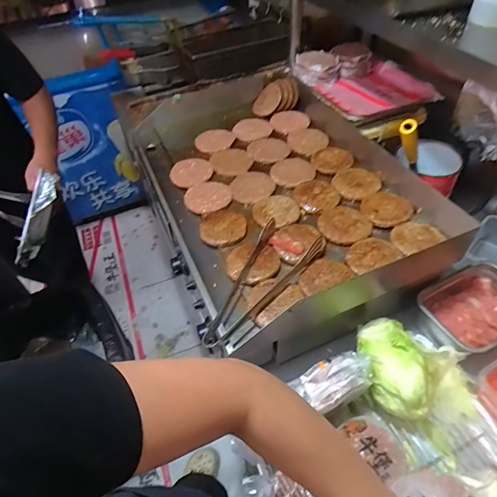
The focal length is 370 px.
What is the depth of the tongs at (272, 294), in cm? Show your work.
Opposite edges: (206, 347), (321, 234)
Real size: about 27.9 cm
Size in pixels = sqrt((321 - 206)^2 + (347 - 234)^2) = 161 px
Distance from the camera = focal length * real size / size in pixels = 370 * 27.9 / 161 = 64.1 cm
